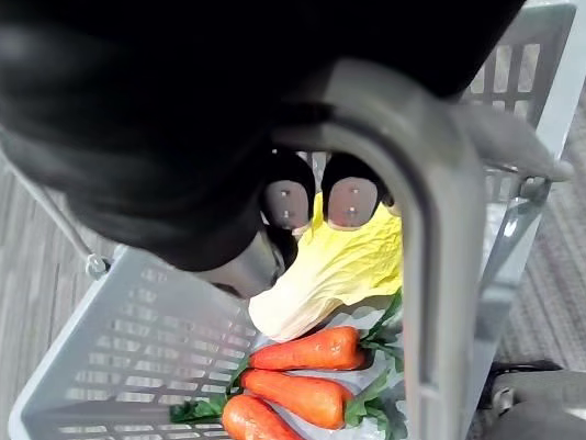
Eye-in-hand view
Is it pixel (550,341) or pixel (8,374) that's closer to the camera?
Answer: pixel (550,341)
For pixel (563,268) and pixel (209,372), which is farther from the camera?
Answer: pixel (563,268)
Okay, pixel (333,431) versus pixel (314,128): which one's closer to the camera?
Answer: pixel (314,128)
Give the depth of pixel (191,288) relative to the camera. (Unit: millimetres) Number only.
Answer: 348
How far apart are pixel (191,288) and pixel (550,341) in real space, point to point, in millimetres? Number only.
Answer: 495
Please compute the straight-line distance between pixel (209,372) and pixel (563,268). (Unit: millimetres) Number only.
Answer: 528
